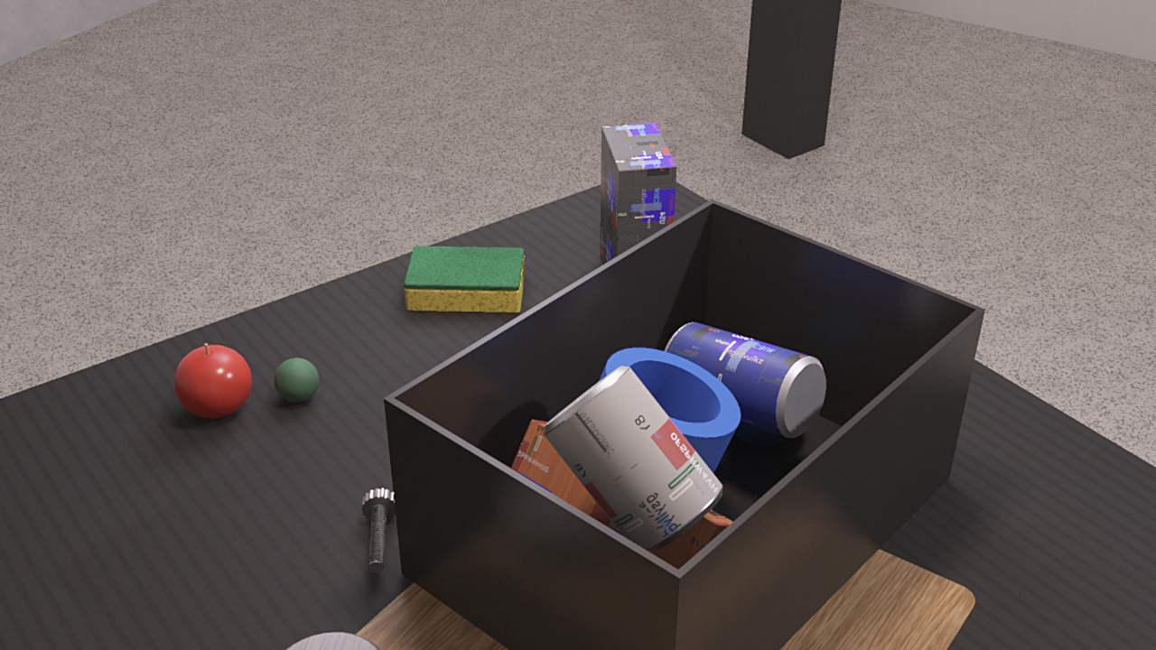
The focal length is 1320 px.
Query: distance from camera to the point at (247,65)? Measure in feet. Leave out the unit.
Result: 13.0
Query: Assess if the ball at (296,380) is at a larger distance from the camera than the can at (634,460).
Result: yes
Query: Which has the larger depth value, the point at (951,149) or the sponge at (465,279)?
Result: point at (951,149)
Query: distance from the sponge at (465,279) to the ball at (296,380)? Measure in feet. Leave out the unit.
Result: 0.7
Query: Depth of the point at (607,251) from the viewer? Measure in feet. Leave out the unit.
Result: 4.4
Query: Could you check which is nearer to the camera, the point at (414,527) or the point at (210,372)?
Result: point at (414,527)
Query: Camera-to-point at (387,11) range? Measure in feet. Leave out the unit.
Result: 14.2
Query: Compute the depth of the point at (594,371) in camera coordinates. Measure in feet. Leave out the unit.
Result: 3.6
